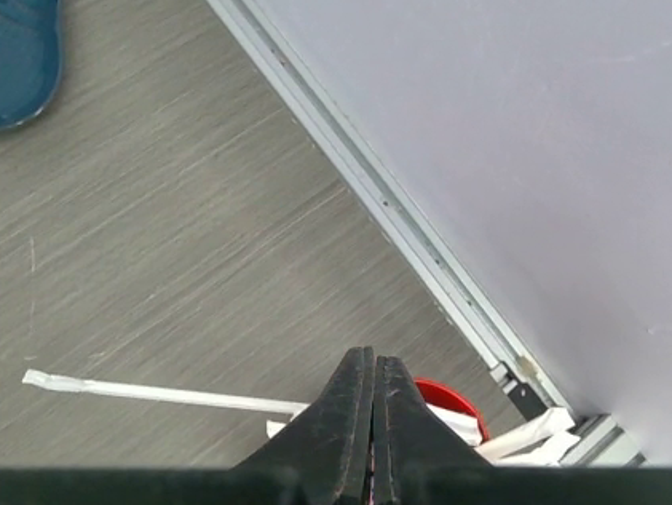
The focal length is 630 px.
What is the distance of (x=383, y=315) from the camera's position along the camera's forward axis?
51.7 centimetres

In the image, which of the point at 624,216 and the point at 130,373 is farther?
the point at 130,373

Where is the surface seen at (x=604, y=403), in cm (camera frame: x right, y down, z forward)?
(22.8, 12.8, 50.7)

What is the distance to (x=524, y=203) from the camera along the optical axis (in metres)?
0.44

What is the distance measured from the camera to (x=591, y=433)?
0.51 metres

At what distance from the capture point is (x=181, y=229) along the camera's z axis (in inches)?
20.57

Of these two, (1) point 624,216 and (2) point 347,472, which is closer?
(2) point 347,472

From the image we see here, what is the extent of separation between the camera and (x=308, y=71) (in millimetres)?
616

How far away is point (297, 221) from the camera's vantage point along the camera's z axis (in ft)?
1.75

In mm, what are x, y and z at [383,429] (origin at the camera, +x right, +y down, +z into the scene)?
(7, 27, 92)

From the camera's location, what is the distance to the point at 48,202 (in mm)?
519

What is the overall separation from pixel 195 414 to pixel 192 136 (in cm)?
23.1

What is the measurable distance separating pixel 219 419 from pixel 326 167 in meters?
0.23

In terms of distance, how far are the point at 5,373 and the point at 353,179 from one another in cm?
31.7

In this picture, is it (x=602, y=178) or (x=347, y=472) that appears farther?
(x=602, y=178)

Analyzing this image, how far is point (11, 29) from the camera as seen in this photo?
1.759 feet

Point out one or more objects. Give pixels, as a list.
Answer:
- red cup (449, 395)

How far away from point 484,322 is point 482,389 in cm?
8.2
